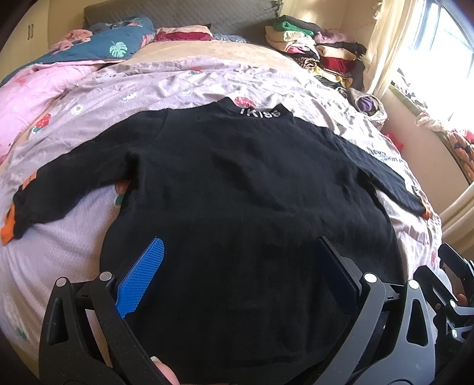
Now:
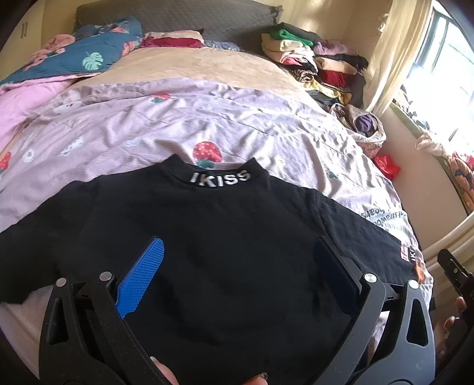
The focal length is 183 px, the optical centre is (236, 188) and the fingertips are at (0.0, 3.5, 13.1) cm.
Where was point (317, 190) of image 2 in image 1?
[329, 128]
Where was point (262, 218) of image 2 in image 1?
[293, 136]
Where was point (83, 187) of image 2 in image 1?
[153, 114]
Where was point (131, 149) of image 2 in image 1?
[185, 98]
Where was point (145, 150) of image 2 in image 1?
[197, 99]
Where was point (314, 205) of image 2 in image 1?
[329, 135]
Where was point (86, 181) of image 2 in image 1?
[155, 111]
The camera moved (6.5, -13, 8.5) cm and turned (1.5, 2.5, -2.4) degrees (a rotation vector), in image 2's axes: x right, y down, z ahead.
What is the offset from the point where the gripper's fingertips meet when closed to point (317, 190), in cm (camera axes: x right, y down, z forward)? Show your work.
In image 1: (329, 128)
Lens distortion: too large to triangulate
Depth by eye ≈ 31.6 cm
Right of the camera ≈ 15.0 cm
Down from the camera ≈ 0.3 cm
From the fingertips = (right, down, depth) - fingertips = (15.0, 0.3, 31.6) - (0.0, 3.5, 13.1) = (15.0, -3.2, 18.5) cm
Is that point where the fingertips would close? no
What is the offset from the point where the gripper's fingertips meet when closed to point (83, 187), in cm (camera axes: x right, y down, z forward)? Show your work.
In image 1: (153, 114)
Lens distortion: too large to triangulate
Depth by eye ≈ 19.5 cm
Right of the camera ≈ -22.0 cm
Down from the camera ≈ -0.1 cm
From the fingertips = (right, down, depth) - fingertips = (-22.0, -0.1, 19.5) - (0.0, 3.5, 13.1) = (-22.0, -3.6, 6.4) cm
Is that point where the fingertips would close? no
